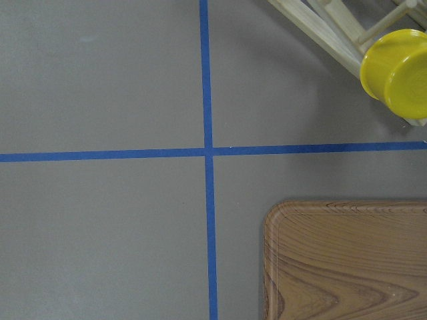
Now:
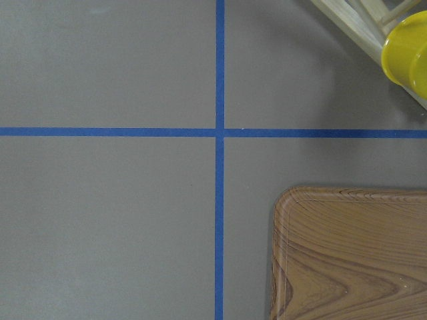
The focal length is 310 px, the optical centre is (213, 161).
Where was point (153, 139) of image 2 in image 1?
[145, 160]
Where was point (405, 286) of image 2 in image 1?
[393, 294]
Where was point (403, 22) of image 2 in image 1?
[380, 40]
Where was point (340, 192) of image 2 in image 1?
[327, 205]
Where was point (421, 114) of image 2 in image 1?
[403, 126]
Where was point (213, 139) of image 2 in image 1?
[203, 158]
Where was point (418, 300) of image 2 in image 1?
[407, 307]
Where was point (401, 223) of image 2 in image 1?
[387, 233]
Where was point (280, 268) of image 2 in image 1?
[271, 281]
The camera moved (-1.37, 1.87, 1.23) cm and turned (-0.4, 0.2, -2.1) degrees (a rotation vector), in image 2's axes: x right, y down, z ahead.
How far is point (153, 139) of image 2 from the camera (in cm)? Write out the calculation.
Same point in image 1: (145, 160)
Lens distortion: small
Corrected for the turn = (145, 160) rotated by (0.4, -0.2, 2.1) degrees = (144, 155)
Disparity in y = 155 - 139 = 16 px
Pixels from centre = 155 - 161 = -6 px
Depth = (focal length * move down - pixels from centre * move ahead) / disparity = (310 * 1.87 - (-6) * 1.23) / 16 = (579.7 - (-7.38)) / 16 = 587.08 / 16 = 36.7 cm
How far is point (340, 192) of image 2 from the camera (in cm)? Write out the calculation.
Same point in image 1: (327, 205)
Lens distortion: small
Corrected for the turn = (327, 205) rotated by (0.4, -0.2, 2.1) degrees = (324, 207)
Disparity in x = 324 - 340 = -16 px
Pixels from centre = 324 - 213 = 111 px
Depth = (focal length * move right - pixels from centre * move ahead) / disparity = (310 * (-1.37) - 111 * 1.23) / (-16) = (-424.7 - 136.53) / (-16) = -561.23 / (-16) = 35.1 cm
